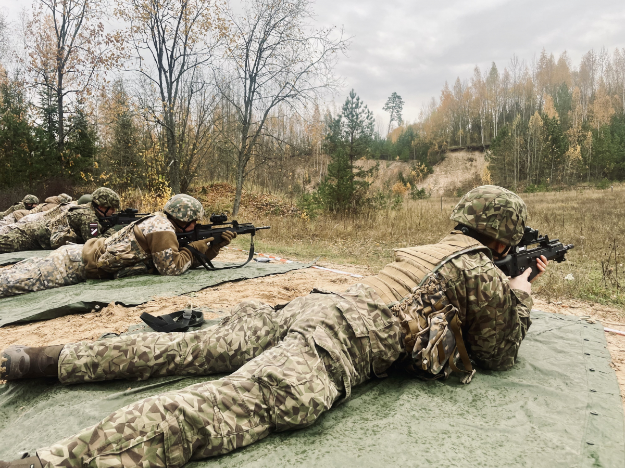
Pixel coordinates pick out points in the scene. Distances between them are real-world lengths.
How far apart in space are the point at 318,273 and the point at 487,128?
169 ft

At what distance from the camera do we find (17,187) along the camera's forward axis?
1509 centimetres

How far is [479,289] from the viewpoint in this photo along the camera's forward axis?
201 centimetres

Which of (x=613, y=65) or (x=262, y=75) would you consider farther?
(x=613, y=65)

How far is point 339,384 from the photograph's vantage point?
189 cm

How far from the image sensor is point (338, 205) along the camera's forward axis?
12.9 m

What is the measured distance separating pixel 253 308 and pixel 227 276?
3.14 metres

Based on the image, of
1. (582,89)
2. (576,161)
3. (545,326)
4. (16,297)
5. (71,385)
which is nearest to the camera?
(71,385)

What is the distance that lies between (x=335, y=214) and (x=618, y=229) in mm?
7973

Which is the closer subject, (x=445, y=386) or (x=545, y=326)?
(x=445, y=386)

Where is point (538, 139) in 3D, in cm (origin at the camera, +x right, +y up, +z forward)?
(2274, 950, 3578)

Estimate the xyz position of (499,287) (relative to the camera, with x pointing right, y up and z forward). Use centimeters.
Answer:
(106, -30, 201)

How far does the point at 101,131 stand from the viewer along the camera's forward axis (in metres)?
21.7

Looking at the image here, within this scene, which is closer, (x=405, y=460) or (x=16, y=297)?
(x=405, y=460)

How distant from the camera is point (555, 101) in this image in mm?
45938

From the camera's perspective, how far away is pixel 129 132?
16750 mm

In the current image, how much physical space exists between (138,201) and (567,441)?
52.1 ft

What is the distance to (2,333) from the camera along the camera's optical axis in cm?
349

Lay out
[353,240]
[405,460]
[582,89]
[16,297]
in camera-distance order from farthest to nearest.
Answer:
1. [582,89]
2. [353,240]
3. [16,297]
4. [405,460]

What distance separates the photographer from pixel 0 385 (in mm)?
2289

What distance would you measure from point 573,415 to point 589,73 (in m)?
65.8

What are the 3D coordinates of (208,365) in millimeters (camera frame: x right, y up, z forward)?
(-667, -843, 2273)

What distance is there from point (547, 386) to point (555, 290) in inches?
120
